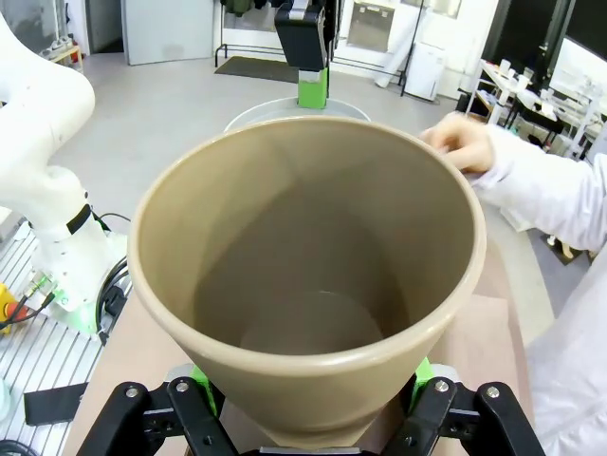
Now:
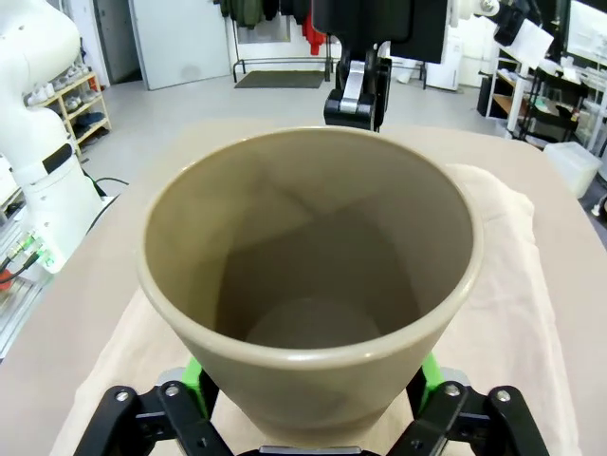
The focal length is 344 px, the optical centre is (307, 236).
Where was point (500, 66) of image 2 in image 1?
[480, 87]
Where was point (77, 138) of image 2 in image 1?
hidden
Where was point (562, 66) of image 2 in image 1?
[542, 98]
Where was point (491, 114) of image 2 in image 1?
hidden
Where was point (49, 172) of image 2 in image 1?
[72, 233]
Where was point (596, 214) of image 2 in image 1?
[551, 243]
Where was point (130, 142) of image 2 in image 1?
[107, 123]
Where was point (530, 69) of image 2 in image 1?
[509, 97]
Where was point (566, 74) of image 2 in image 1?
[544, 109]
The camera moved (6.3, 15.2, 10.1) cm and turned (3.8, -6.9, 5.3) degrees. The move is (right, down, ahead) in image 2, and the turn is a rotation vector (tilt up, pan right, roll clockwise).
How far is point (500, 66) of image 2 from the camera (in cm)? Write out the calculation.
Same point in image 1: (480, 87)
Lens distortion: too large to triangulate
Estimated depth ≈ 239.4 cm
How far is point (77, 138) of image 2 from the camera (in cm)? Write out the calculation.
Same point in image 1: hidden, so can't triangulate
Estimated depth ≈ 242.2 cm
